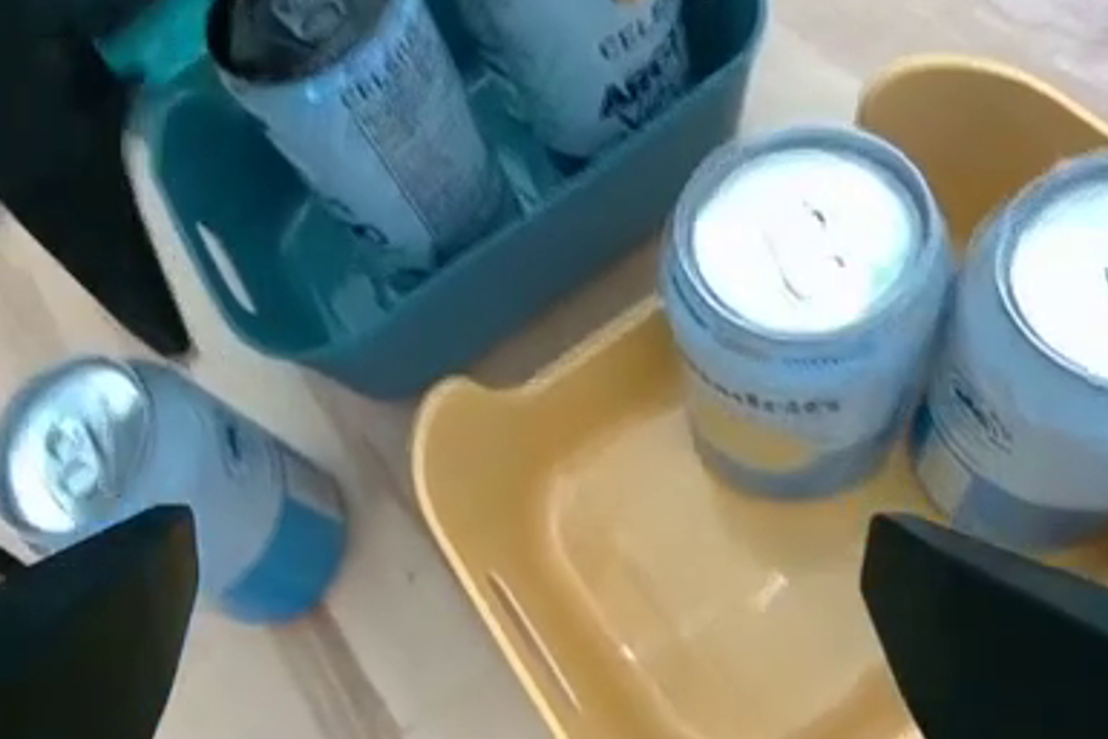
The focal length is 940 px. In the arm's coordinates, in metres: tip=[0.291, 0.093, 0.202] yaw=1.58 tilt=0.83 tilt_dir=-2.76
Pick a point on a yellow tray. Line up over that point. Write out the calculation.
Yellow tray: pixel (677, 659)
Going straight down, the gripper lands at: (731, 677)
Error right in the image ≈ -0.016 m
Error up in the image ≈ 0.006 m
Image right, in the arm's axes = (cos(yaw), sin(yaw)) = (cos(1.58), sin(1.58)) = (-0.009, 1.000)
Image up, in the arm's axes = (-sin(yaw), cos(yaw)) = (-1.000, -0.009)
Move = error right × image right + error up × image up = -0.016 × (-0.009, 1.000) + 0.006 × (-1.000, -0.009) = (-0.006, -0.016) m
Target = tip + move = (0.291, 0.093) + (-0.006, -0.016) = (0.285, 0.077) m
Distance to move = √((-0.006)² + (-0.016)²) = 0.017 m
Already lined up (within 0.02 m)? 0.017 < 0.02, so yes
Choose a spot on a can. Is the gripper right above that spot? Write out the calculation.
Can: pixel (145, 475)
Going straight down, the gripper lands at: (731, 677)
Error right in the image ≈ -0.133 m
Error up in the image ≈ 0.046 m
Image right, in the arm's axes = (cos(yaw), sin(yaw)) = (cos(1.58), sin(1.58)) = (-0.009, 1.000)
Image up, in the arm's axes = (-sin(yaw), cos(yaw)) = (-1.000, -0.009)
Move = error right × image right + error up × image up = -0.133 × (-0.009, 1.000) + 0.046 × (-1.000, -0.009) = (-0.045, -0.133) m
Target = tip + move = (0.291, 0.093) + (-0.045, -0.133) = (0.246, -0.040) m
Distance to move = √((-0.045)² + (-0.133)²) = 0.140 m
Lined up (within 0.02 m)? 0.140 ≥ 0.02, so no
